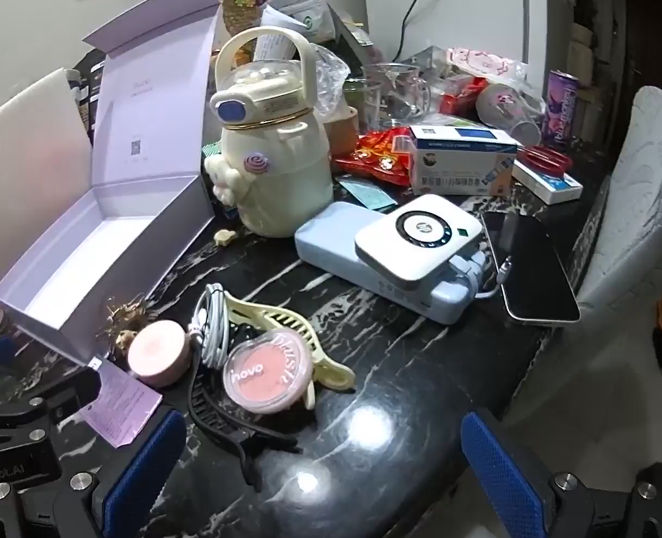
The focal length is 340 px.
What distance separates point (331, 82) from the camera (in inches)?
13.61

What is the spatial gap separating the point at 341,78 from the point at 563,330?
35.4 cm

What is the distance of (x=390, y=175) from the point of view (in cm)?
36.8

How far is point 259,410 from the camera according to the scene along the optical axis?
17.1 centimetres

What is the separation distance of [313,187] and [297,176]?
0.071ft

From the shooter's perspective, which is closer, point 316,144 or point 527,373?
point 527,373

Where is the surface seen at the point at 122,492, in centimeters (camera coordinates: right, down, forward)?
(-4.9, 5.1, 5.4)

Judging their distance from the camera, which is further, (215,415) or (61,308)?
(61,308)

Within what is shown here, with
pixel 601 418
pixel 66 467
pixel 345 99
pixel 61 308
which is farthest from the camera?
pixel 601 418

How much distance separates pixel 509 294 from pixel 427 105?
0.384 metres

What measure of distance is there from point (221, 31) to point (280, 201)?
0.509 metres

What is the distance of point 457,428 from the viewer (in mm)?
175

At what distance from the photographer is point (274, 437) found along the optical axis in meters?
0.167

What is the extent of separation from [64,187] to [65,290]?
16.6 cm

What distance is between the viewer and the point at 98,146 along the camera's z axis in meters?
0.385

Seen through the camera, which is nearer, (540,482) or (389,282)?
(540,482)

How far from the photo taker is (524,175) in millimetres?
370

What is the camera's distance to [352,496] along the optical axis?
0.152 m

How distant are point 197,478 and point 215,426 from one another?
0.039 m

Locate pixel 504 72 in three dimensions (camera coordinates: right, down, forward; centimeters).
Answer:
(36.5, -43.1, 55.6)

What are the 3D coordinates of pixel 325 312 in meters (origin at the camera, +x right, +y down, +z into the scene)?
(-0.004, 0.033, 0.254)

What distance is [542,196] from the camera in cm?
35.0

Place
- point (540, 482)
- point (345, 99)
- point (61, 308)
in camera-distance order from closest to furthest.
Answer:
point (540, 482) < point (61, 308) < point (345, 99)
